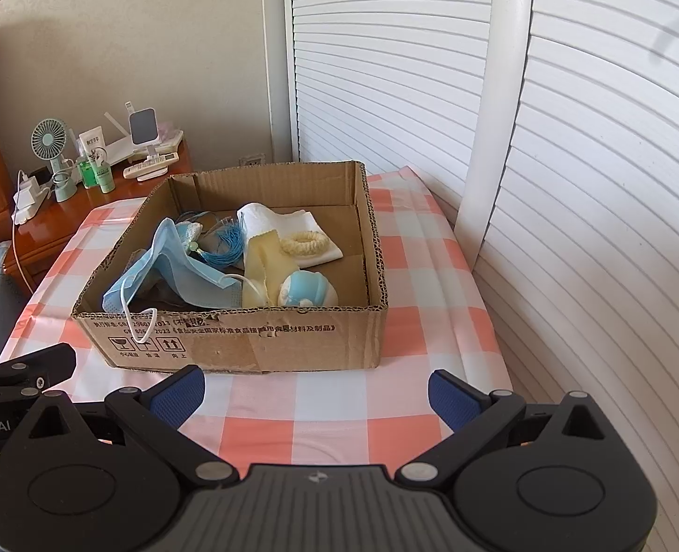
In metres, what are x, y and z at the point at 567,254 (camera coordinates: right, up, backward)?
(0.222, 0.023, -0.287)

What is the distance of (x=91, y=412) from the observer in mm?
68

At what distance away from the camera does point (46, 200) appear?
0.643 meters

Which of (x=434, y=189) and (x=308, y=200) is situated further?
(x=434, y=189)

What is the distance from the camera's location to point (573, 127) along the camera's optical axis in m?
0.236

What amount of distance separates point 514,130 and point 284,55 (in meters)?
0.798

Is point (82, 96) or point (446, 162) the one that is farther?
point (82, 96)

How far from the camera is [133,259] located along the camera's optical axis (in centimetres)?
31.1

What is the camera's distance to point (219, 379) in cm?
26.9

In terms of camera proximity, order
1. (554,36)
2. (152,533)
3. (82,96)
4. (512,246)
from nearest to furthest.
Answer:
(152,533)
(554,36)
(512,246)
(82,96)

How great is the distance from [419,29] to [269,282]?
41.2 centimetres

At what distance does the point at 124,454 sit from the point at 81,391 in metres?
0.288

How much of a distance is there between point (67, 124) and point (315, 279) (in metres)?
0.934

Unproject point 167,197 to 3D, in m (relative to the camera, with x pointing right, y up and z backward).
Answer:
(-0.216, 0.103, -0.397)

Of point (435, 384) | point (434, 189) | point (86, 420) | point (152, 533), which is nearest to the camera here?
point (152, 533)

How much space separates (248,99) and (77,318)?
89.1 centimetres

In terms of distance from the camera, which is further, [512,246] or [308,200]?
[308,200]

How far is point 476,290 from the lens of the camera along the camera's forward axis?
351mm

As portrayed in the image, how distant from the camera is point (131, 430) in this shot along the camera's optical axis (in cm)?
6.2

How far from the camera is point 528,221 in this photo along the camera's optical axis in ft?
1.064

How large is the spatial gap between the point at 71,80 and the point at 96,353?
0.830 meters

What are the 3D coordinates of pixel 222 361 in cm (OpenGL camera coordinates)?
(-9.1, -6.6, -25.7)

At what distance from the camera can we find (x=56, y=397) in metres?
0.065
